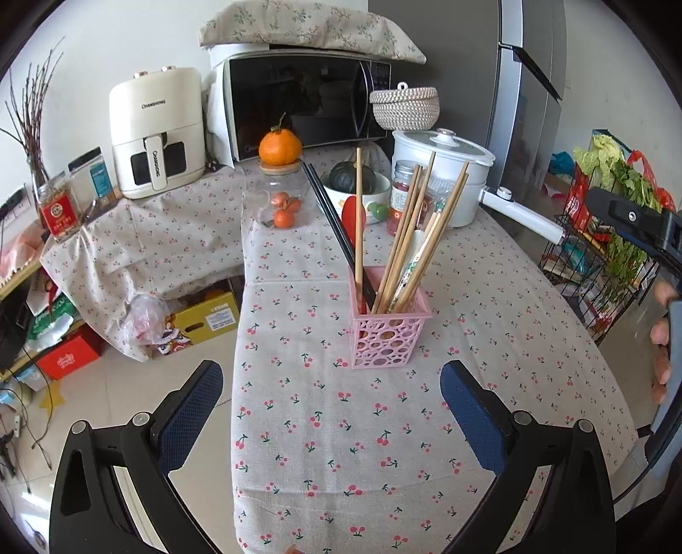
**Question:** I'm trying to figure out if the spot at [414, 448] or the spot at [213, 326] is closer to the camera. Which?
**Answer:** The spot at [414, 448]

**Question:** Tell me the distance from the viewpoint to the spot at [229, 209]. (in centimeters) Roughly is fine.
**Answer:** 59 centimetres

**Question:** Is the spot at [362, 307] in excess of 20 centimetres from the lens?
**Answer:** Yes

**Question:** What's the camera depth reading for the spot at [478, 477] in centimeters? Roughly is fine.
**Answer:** 19 centimetres

